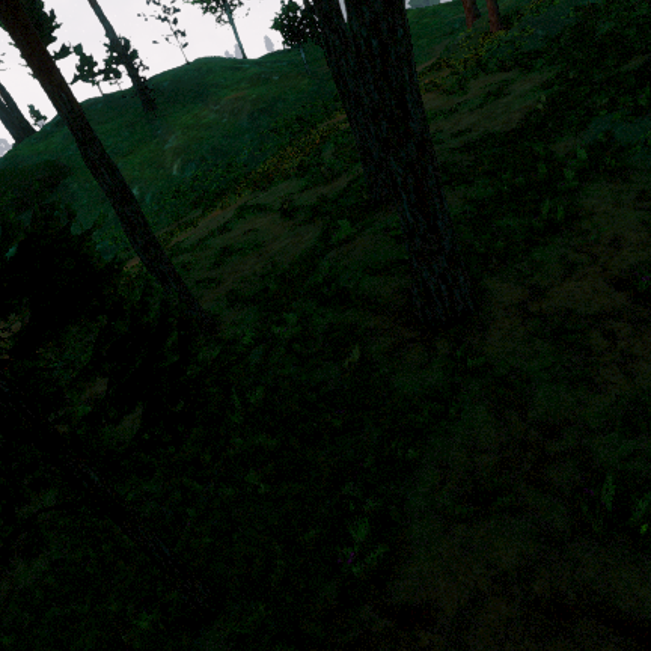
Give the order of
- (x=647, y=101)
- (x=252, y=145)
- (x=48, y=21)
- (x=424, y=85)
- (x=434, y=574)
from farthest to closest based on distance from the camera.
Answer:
(x=48, y=21)
(x=252, y=145)
(x=424, y=85)
(x=647, y=101)
(x=434, y=574)

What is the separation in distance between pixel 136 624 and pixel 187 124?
41841 millimetres

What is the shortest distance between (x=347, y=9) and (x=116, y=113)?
55.0 meters

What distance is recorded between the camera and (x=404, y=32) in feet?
19.6

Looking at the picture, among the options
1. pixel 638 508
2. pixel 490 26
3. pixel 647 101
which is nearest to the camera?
pixel 638 508

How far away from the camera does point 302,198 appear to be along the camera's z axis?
2146 centimetres

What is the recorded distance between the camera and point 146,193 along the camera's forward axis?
37.0 meters

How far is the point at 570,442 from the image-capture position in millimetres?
5307

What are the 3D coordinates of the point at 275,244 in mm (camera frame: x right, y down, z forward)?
(-1737, -2905, 17539)

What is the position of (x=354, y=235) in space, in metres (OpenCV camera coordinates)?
(0.75, -2.17, 11.59)

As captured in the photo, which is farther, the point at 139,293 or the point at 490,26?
the point at 490,26

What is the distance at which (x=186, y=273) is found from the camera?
1782 cm

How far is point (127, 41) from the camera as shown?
179 ft

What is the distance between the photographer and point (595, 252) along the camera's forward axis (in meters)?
7.93

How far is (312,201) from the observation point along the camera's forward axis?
20292 mm

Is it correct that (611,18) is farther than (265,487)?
Yes

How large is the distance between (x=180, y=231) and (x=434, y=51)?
952 inches

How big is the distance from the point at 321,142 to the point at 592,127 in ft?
56.7

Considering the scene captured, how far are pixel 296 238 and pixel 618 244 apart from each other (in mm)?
11238

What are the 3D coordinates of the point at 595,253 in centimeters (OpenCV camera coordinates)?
(470, -125, 789)

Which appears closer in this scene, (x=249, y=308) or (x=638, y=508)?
(x=638, y=508)

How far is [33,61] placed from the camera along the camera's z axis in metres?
10.3

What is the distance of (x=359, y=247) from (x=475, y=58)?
66.1ft
